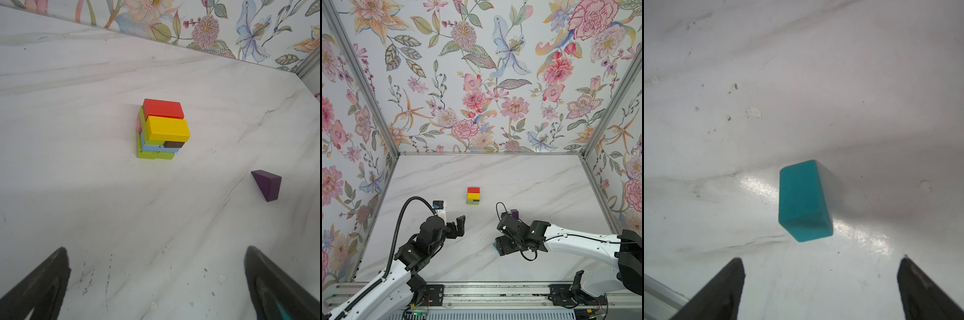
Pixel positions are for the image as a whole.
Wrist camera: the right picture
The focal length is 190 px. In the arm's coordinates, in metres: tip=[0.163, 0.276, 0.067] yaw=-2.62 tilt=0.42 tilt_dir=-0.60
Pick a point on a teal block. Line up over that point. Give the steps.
Teal block: pixel (805, 200)
Where the gripper would land: (830, 227)
Offset right in the image ~ -0.014 m
Offset up in the image ~ 0.022 m
Image right, in the arm's axes = (cos(yaw), sin(yaw)) = (cos(-2.62), sin(-2.62)) = (-0.867, -0.498)
Image up, in the arm's axes = (-sin(yaw), cos(yaw)) = (0.498, -0.867)
Move = offset right * image right + offset up * image up = -0.014 * (-0.867, -0.498) + 0.022 * (0.498, -0.867) = (0.023, -0.012) m
Target = tip + move = (0.163, 0.276) + (0.023, -0.012) = (0.186, 0.264) m
Length of the move = sqrt(0.023**2 + (-0.012)**2) = 0.026 m
Lined up already (within 0.02 m)? 0.026 >= 0.02, so no
